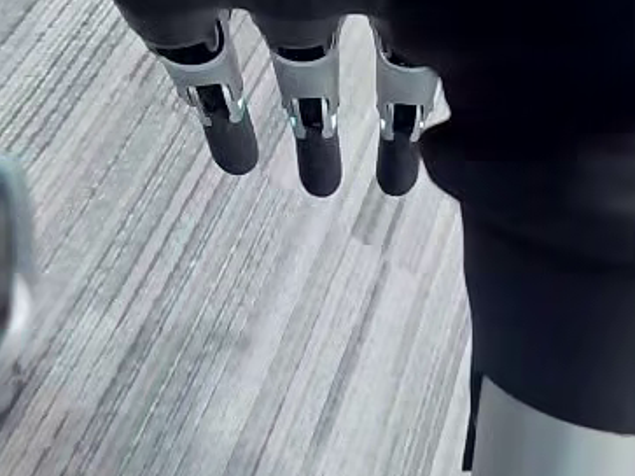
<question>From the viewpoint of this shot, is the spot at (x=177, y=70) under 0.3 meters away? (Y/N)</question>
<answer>Y</answer>
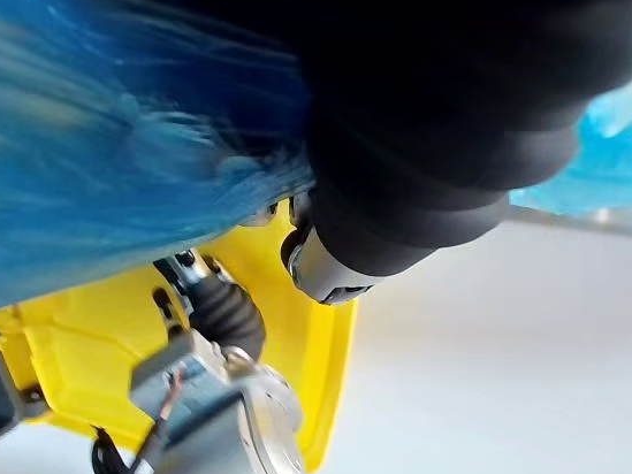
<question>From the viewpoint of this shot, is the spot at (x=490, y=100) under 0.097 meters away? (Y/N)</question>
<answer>Y</answer>
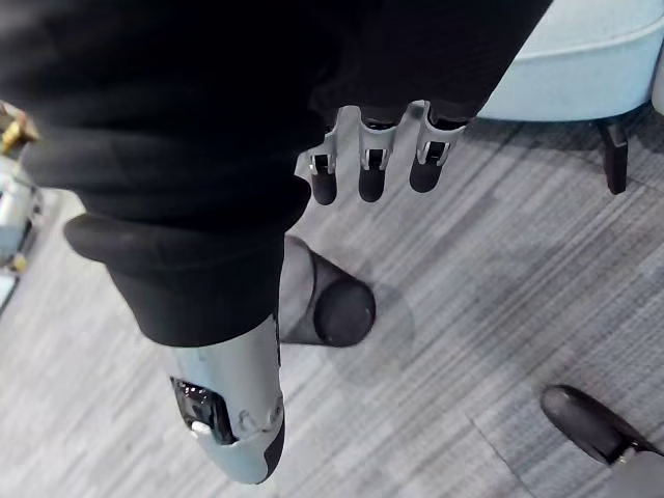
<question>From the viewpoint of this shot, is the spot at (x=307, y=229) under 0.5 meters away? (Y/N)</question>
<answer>N</answer>
